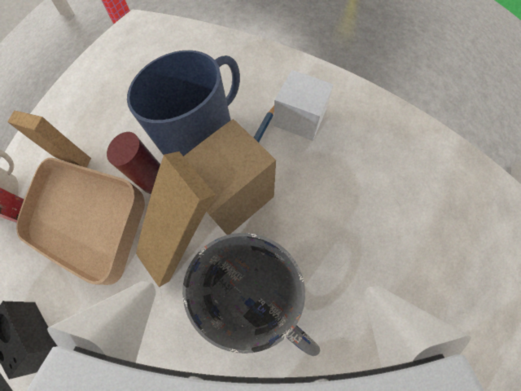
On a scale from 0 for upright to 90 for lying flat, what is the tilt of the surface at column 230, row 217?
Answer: roughly 0 degrees
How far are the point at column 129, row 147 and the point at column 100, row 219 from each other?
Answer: roughly 5 inches
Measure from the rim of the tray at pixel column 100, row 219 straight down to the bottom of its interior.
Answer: roughly 1 inch
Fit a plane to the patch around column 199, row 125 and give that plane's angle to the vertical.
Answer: roughly 0 degrees
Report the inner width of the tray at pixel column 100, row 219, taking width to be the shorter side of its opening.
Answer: roughly 5 inches
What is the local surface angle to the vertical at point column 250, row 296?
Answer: roughly 90 degrees
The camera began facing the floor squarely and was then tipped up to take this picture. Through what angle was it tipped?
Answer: roughly 19 degrees
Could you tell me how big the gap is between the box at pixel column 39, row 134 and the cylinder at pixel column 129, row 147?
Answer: roughly 4 inches
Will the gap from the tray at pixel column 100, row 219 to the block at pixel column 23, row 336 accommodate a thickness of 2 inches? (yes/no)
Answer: yes
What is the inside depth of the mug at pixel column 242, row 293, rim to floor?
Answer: roughly 3 inches
